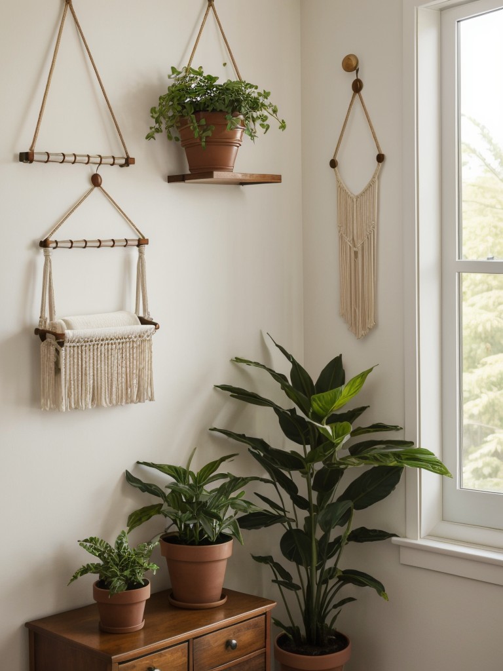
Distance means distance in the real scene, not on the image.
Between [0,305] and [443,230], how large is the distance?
1324mm

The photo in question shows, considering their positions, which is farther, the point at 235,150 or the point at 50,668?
the point at 235,150

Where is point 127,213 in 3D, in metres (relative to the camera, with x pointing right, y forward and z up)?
(-0.35, 2.15, 0.34)

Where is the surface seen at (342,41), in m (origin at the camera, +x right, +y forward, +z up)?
(0.30, 2.51, 0.96)

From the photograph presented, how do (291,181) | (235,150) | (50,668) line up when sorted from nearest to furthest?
1. (50,668)
2. (235,150)
3. (291,181)

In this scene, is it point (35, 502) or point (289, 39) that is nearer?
point (35, 502)

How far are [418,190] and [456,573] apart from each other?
1.13 m

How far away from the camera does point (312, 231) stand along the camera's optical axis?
2625 millimetres

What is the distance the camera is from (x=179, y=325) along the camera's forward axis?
2.30m

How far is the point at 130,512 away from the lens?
2.18 meters

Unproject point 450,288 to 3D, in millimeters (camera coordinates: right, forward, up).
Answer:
(608, 2359, 143)

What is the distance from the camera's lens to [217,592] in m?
2.08

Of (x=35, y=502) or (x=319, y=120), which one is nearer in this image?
(x=35, y=502)

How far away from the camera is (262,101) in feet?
7.54

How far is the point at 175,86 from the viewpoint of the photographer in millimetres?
2145

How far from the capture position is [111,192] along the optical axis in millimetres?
2111

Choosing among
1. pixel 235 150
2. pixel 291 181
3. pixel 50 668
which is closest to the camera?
pixel 50 668

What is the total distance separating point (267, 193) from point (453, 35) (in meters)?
0.74

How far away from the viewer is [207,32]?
2.35 m

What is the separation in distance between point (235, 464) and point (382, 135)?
113 centimetres

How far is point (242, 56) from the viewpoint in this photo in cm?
245

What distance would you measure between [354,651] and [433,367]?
972 millimetres

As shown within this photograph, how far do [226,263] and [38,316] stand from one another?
678mm
